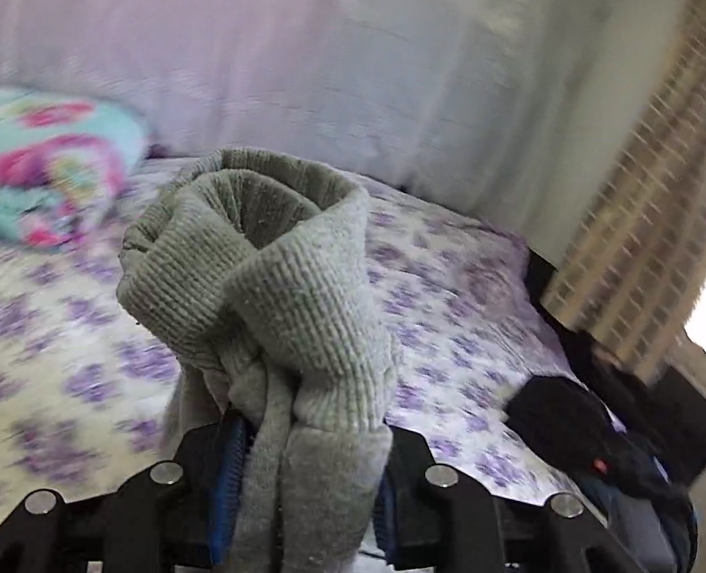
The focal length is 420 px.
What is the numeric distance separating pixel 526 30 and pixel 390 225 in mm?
686

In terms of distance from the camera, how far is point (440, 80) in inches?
35.08

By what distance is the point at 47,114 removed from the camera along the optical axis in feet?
1.737

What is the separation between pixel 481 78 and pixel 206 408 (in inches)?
41.38

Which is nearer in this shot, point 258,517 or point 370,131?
point 258,517

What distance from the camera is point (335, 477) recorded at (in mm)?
81

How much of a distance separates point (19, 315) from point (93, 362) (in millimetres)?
96

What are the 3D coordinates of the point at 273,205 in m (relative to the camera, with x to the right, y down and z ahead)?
(-0.022, -0.023, 0.114)

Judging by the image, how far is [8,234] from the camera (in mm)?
393

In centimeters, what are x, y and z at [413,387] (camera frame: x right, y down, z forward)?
(8.5, 13.8, 56.6)

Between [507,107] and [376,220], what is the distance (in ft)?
1.630

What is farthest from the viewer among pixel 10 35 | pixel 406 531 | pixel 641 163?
pixel 641 163

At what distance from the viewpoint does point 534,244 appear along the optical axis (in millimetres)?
1181

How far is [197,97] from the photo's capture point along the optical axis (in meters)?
0.773

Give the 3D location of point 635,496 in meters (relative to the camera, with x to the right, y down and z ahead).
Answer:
(0.412, 0.288, 0.442)

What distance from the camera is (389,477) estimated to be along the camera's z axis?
8.3 centimetres

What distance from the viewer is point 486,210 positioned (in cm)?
114.6

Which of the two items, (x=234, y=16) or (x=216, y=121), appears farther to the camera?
(x=216, y=121)

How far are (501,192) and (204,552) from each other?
1208mm

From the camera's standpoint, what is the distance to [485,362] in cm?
74.4

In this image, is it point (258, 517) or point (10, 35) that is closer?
point (258, 517)

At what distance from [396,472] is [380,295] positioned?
720 millimetres

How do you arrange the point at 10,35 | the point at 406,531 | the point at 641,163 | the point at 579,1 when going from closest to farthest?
the point at 406,531, the point at 10,35, the point at 641,163, the point at 579,1
